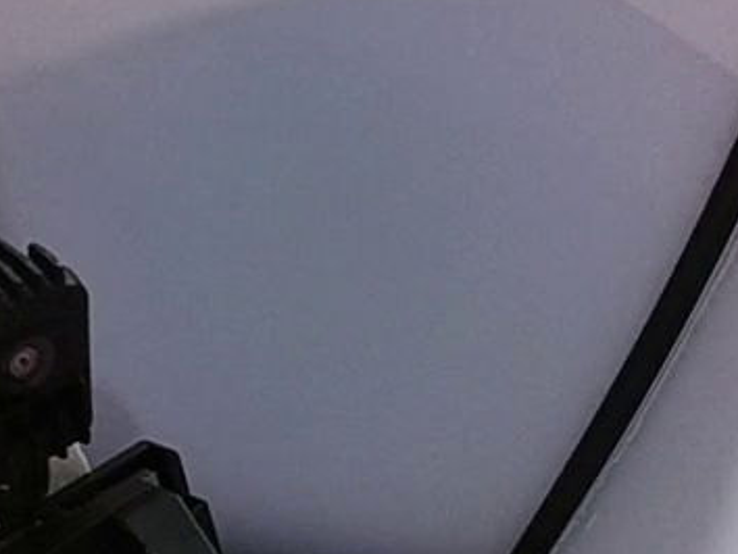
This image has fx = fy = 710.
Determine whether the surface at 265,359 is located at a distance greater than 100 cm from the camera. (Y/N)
N

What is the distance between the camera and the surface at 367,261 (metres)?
0.660

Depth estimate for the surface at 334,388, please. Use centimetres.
69.8

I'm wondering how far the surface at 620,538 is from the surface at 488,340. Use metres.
0.276

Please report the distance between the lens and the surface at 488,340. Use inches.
28.3

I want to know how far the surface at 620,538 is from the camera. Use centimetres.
72.5

